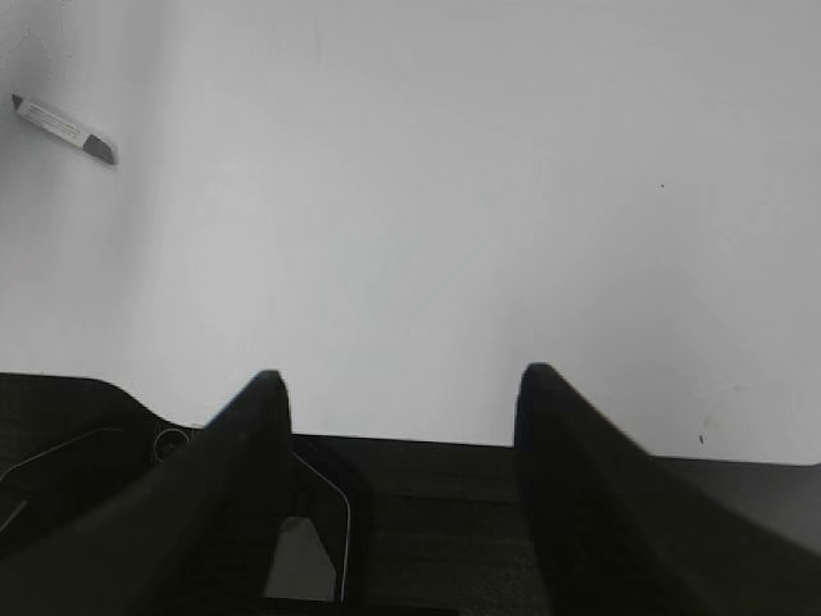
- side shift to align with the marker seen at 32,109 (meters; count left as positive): +0.211
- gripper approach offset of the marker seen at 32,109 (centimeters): 28.2
